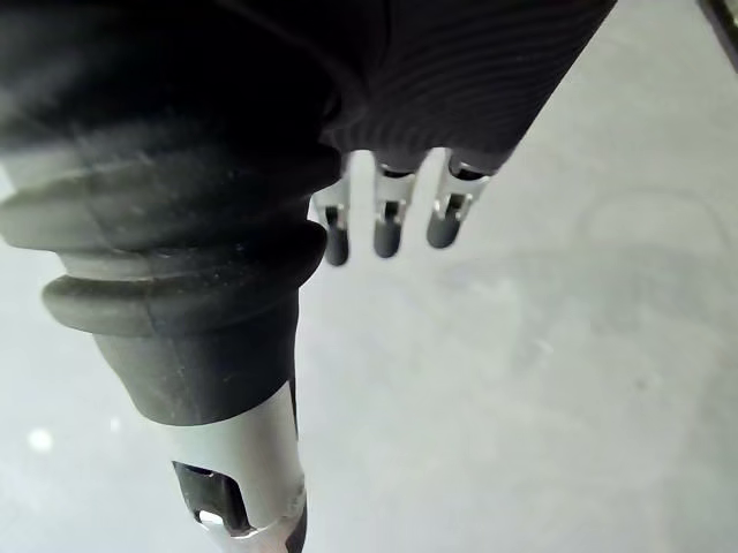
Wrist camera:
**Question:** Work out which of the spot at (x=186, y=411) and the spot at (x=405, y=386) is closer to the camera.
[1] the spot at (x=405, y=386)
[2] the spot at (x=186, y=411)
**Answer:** [2] the spot at (x=186, y=411)

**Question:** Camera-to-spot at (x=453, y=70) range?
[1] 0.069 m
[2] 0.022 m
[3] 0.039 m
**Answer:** [1] 0.069 m

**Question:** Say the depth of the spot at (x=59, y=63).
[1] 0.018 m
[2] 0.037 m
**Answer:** [2] 0.037 m

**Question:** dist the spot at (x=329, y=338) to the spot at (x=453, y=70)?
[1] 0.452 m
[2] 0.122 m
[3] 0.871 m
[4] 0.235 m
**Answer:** [4] 0.235 m

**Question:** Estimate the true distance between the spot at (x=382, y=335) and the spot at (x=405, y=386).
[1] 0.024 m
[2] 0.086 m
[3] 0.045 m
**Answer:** [3] 0.045 m

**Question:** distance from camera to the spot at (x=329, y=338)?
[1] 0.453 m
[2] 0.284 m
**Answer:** [2] 0.284 m

